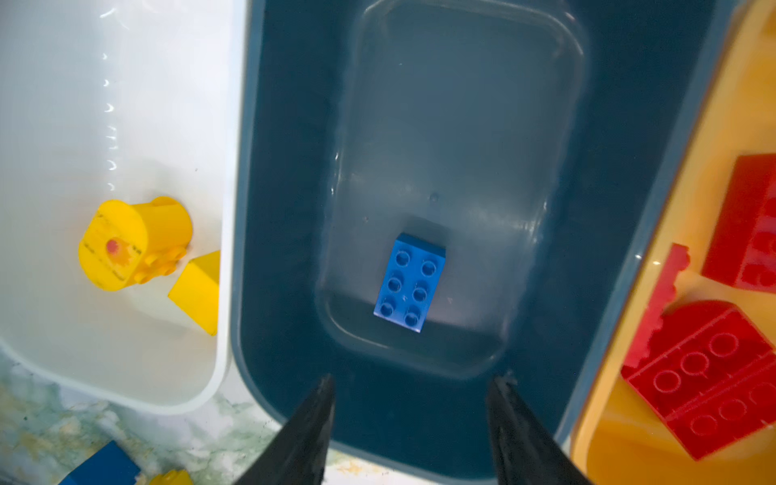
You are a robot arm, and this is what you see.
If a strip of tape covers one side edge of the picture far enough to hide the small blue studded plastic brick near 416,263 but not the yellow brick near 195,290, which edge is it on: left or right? right
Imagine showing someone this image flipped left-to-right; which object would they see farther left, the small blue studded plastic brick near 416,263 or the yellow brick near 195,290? the small blue studded plastic brick
